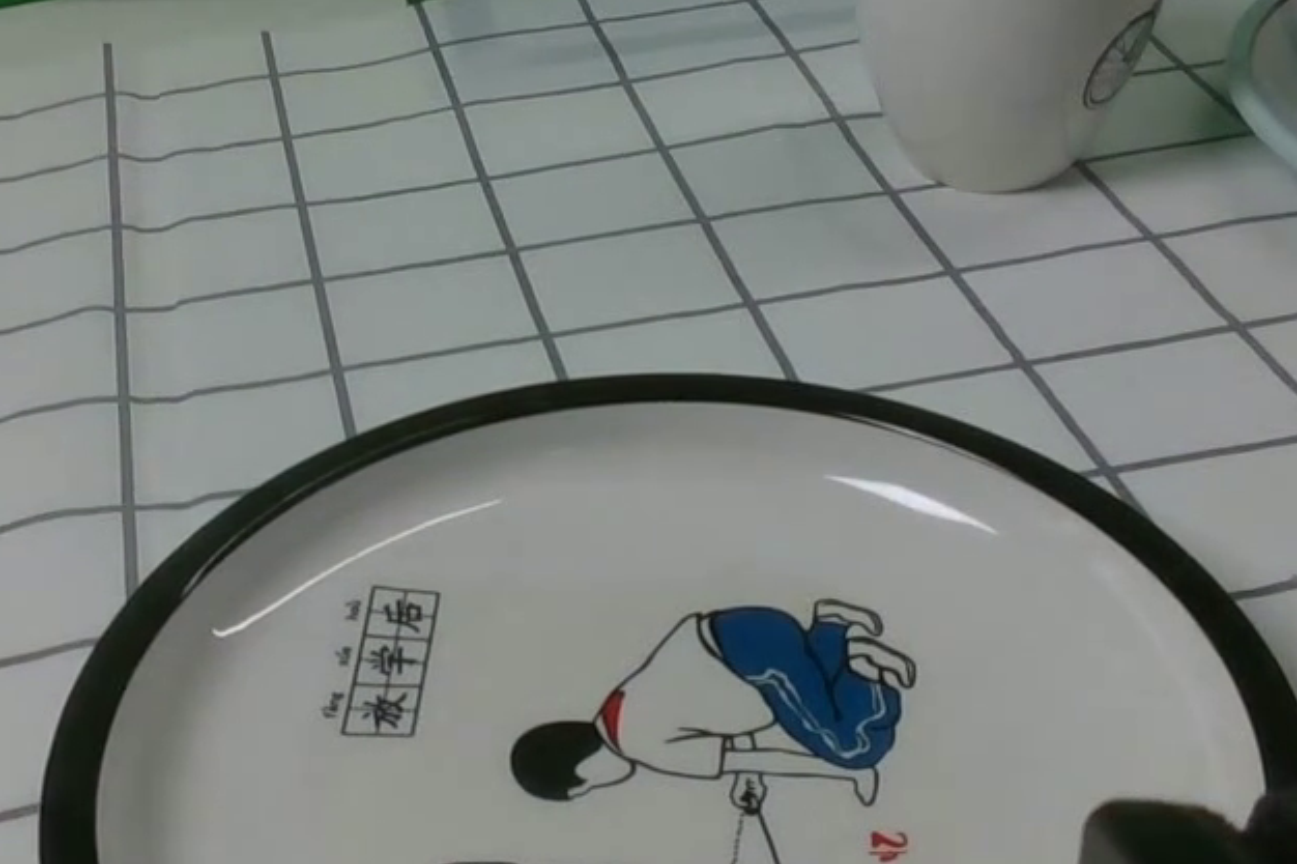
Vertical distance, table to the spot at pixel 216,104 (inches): 0
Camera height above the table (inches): 9
